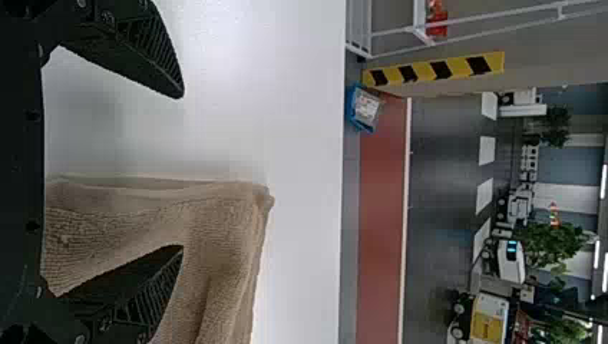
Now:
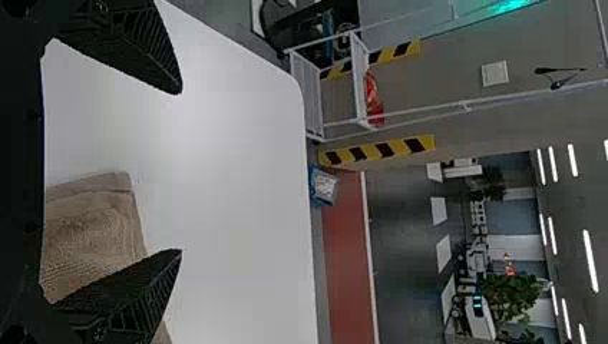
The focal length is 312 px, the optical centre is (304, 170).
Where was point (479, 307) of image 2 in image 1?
[513, 251]
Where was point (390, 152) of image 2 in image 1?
[447, 73]
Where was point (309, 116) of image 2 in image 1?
[355, 23]
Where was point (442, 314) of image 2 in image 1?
[472, 254]
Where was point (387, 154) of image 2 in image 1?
[443, 75]
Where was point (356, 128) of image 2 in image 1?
[410, 38]
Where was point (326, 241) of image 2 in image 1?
[361, 169]
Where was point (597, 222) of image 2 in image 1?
out of view
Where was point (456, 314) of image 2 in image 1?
[487, 255]
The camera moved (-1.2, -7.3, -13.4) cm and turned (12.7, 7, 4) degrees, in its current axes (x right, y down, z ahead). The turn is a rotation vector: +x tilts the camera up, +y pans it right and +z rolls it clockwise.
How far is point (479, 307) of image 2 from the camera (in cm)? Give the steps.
Same point in image 1: (513, 251)
Lens distortion: small
With the camera's turn undone = (513, 251) rotated by (-12.7, -7, -4) degrees = (483, 307)
Disparity in x = 483 - 479 = 4 px, too small to triangulate
Depth ≈ 625.7 cm
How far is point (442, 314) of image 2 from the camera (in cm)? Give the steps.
Same point in image 1: (472, 254)
Lens distortion: small
With the camera's turn undone = (472, 254) rotated by (-12.7, -7, -4) degrees = (445, 315)
Disparity in x = 445 - 442 = 3 px, too small to triangulate
Depth ≈ 578.7 cm
